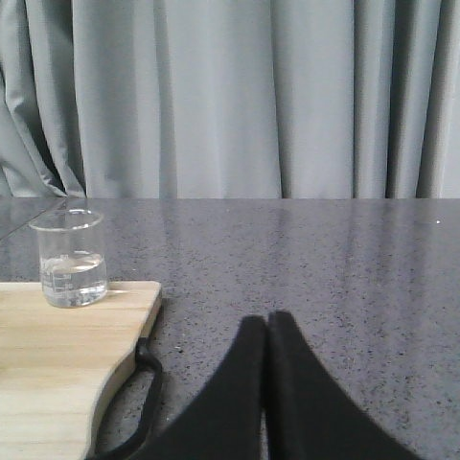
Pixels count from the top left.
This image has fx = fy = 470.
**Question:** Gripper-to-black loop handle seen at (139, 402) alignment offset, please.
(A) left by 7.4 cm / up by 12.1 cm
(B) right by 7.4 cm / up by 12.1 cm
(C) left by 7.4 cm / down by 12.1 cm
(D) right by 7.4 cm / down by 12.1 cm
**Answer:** (C) left by 7.4 cm / down by 12.1 cm

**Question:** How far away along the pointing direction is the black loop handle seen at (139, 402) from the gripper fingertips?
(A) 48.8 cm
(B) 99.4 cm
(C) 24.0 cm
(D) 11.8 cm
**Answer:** (D) 11.8 cm

